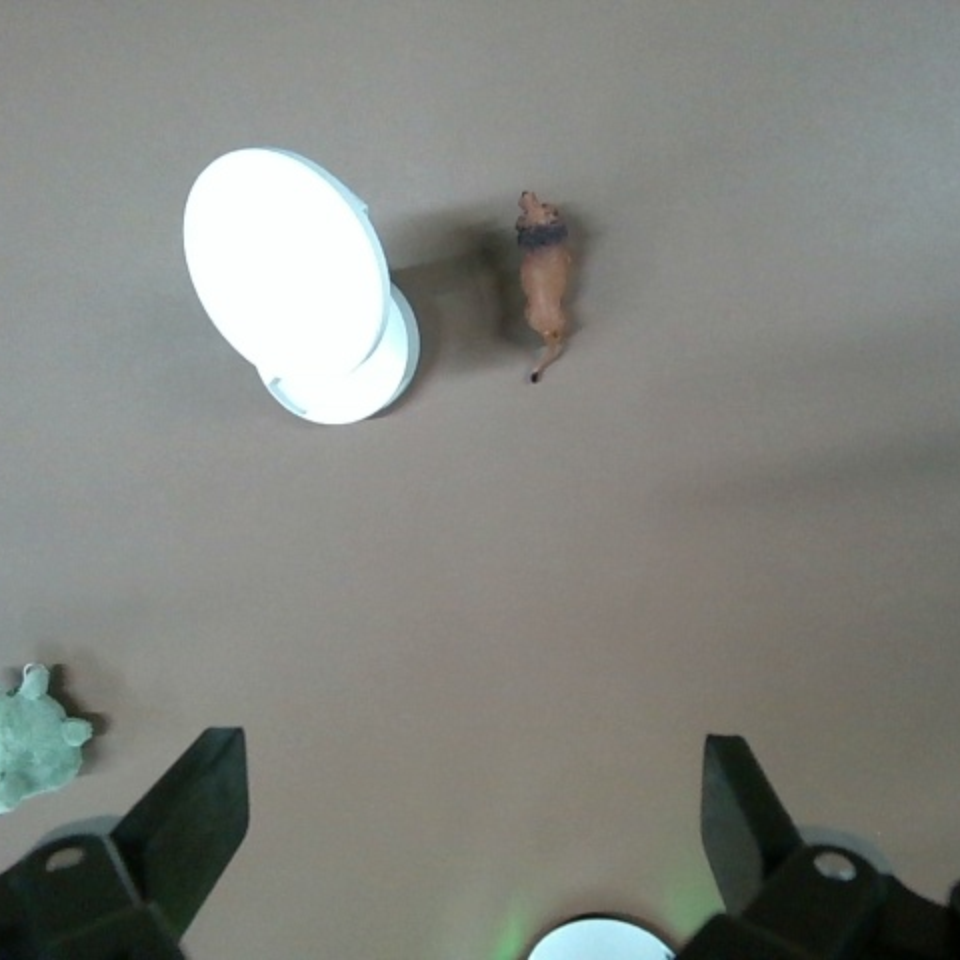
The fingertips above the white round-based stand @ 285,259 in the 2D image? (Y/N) N
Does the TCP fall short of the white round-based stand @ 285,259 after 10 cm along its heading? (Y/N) Y
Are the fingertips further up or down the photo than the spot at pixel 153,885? up
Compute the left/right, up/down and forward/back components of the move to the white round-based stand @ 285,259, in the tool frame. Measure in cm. left: 10.6 cm / up: 15.5 cm / forward: 22.5 cm
